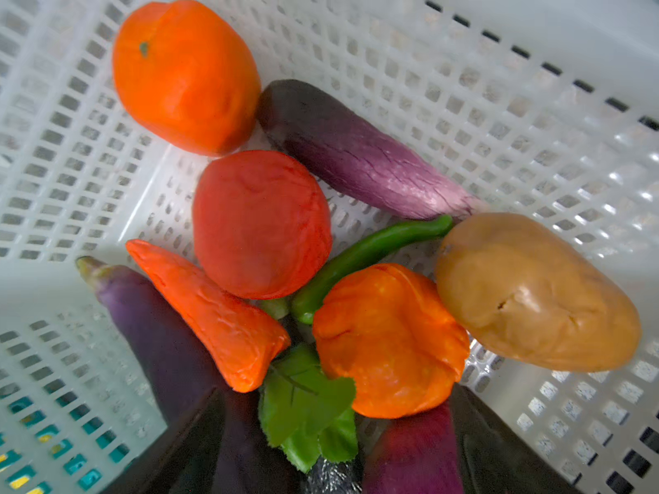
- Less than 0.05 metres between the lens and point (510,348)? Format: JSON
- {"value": false}
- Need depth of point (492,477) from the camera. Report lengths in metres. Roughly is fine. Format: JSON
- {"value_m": 0.07}
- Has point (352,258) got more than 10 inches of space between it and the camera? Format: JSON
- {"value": false}
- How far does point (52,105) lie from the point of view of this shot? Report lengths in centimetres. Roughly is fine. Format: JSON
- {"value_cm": 15}
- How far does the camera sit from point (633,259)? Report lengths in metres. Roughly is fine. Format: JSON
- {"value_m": 0.12}
